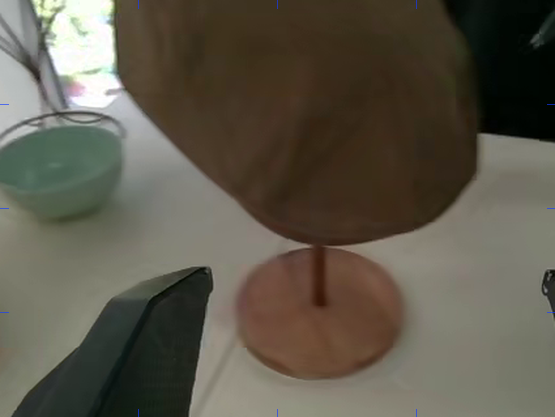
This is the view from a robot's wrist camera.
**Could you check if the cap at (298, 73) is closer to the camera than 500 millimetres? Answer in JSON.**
{"value": true}

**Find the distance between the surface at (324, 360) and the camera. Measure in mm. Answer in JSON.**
{"value_mm": 371}

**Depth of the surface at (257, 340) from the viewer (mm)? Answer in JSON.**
{"value_mm": 388}

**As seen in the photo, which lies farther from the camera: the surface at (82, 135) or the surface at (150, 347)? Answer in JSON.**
{"value": "surface at (82, 135)"}

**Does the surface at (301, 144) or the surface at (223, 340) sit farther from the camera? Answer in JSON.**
{"value": "surface at (223, 340)"}

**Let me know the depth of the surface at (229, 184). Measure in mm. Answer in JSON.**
{"value_mm": 277}

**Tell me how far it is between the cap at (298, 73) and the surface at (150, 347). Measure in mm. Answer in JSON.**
{"value_mm": 203}

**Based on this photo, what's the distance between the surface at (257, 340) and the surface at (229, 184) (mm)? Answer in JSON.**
{"value_mm": 158}

